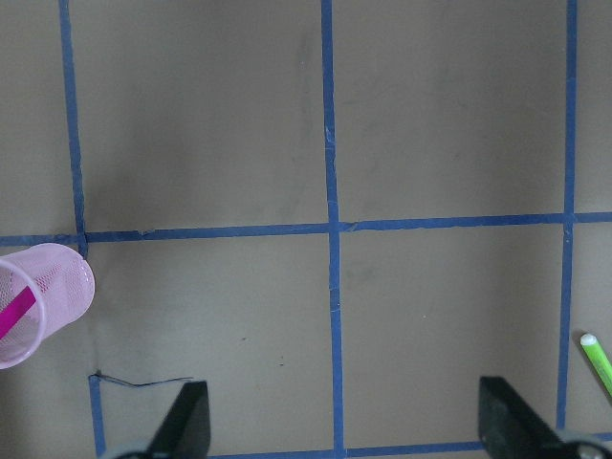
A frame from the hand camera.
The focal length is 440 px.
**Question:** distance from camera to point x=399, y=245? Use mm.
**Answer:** 447

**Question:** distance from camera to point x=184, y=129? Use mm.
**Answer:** 427

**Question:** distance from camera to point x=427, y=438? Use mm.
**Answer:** 470

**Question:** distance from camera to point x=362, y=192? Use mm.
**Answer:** 440

